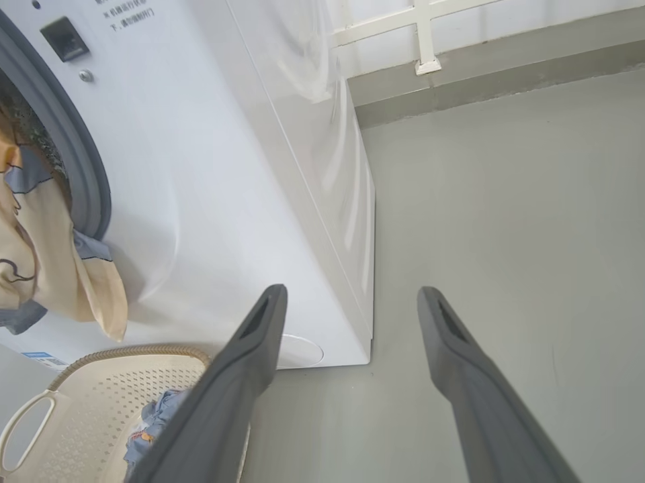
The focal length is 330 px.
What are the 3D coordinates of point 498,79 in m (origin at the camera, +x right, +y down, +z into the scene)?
(0.456, -0.420, 0.819)

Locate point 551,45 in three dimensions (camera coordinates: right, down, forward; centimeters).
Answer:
(59.8, -51.2, 80.7)

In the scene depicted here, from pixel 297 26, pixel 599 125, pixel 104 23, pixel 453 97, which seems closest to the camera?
pixel 104 23

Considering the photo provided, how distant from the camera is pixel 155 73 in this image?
19.3 centimetres

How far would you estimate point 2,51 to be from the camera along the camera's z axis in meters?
0.21

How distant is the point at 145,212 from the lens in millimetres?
300

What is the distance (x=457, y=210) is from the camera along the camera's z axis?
0.61m

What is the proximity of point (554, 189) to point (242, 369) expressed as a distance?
66.4cm

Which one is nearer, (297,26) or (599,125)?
(297,26)

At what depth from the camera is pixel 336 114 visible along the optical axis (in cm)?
44.9

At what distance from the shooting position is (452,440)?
364mm

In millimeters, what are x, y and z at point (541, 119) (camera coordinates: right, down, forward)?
(503, -282, 723)

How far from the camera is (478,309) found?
46.0 centimetres

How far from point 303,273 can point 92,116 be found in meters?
0.20

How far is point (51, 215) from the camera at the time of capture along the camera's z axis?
0.30m

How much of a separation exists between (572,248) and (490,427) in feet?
1.76

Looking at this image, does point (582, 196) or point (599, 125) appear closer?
point (582, 196)

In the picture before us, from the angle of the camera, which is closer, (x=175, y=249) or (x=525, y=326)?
(x=175, y=249)

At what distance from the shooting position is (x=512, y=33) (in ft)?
3.03

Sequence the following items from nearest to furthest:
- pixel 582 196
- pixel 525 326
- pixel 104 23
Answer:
pixel 104 23, pixel 525 326, pixel 582 196

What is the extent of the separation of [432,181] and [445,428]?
1.578 ft

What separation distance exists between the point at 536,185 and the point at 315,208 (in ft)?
1.63

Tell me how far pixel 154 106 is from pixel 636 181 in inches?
27.53
